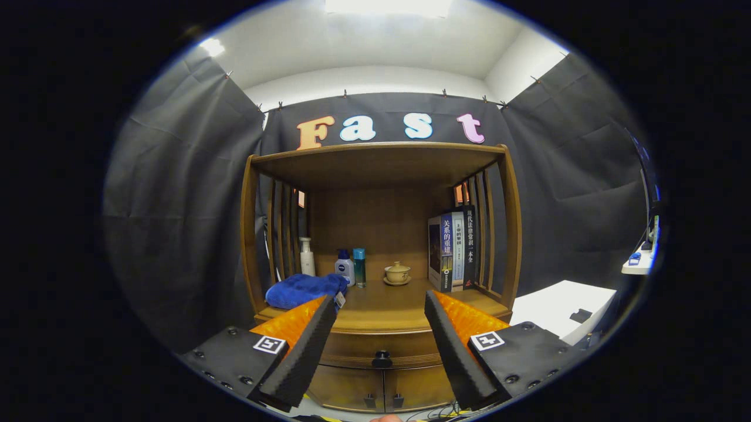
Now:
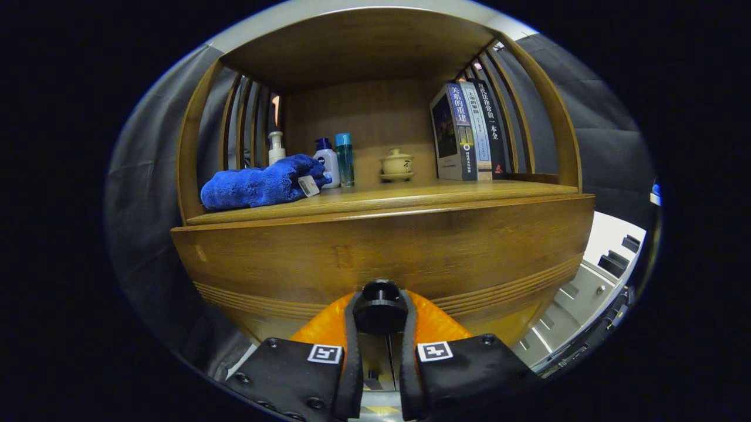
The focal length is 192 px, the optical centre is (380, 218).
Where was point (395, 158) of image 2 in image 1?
[396, 272]
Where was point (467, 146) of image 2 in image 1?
[446, 271]
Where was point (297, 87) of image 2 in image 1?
[320, 188]
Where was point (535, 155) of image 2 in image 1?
[493, 274]
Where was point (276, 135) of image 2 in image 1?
[306, 241]
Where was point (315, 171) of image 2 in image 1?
[342, 287]
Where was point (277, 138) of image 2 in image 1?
[306, 243]
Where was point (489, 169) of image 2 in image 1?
[461, 284]
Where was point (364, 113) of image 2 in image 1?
[375, 224]
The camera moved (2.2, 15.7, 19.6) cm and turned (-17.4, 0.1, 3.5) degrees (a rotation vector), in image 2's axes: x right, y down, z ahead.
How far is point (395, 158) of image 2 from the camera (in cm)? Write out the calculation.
In image 1: (396, 272)
Lens distortion: too large to triangulate
Depth ≈ 41.0 cm
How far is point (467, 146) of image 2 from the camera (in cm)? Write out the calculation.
In image 1: (446, 271)
Lens distortion: too large to triangulate
Depth ≈ 31.4 cm
